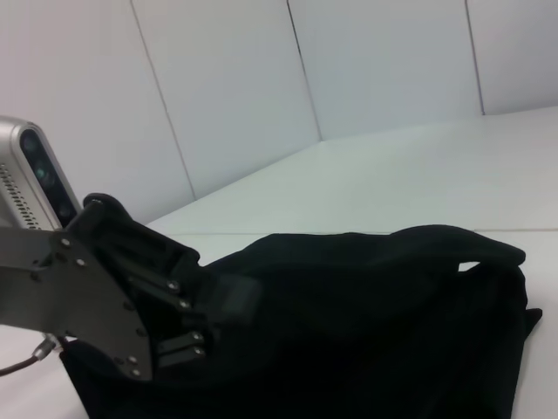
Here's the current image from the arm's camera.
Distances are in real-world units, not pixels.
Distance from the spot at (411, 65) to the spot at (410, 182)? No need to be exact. 0.44 metres
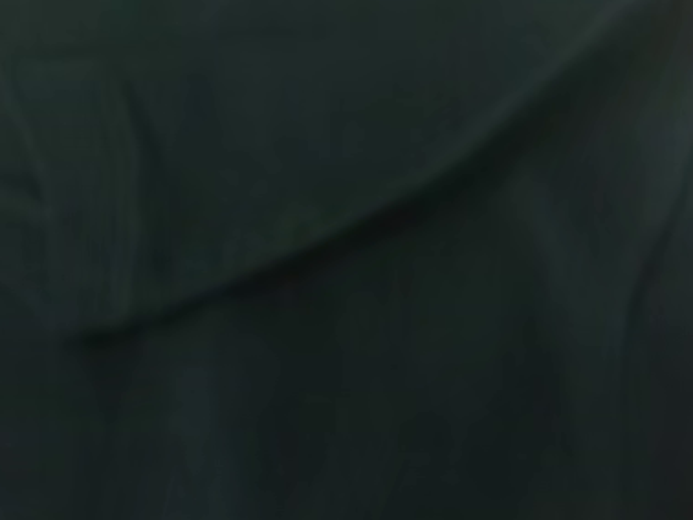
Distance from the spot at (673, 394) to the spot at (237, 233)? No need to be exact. 0.11 metres
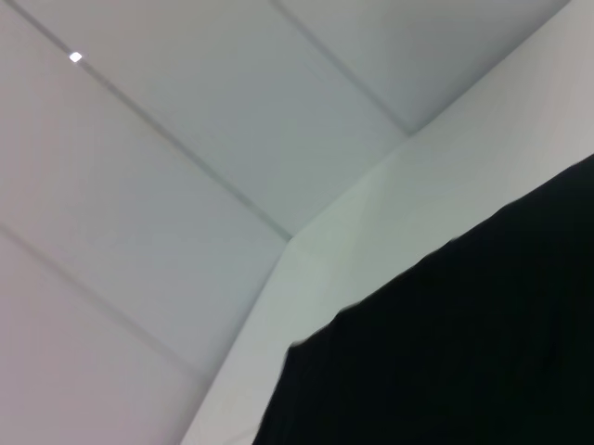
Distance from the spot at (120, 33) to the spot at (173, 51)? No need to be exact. 0.11 metres
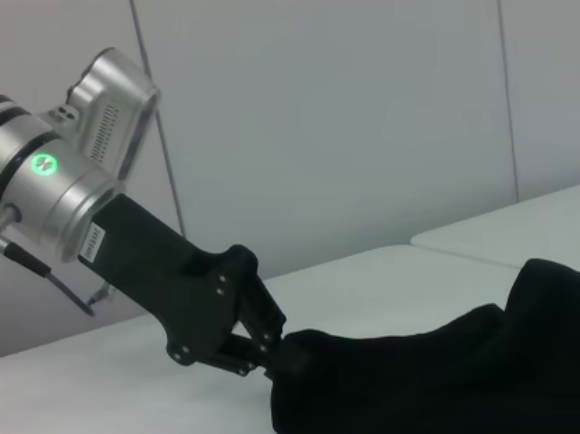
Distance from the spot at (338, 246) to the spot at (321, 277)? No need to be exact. 0.12 metres
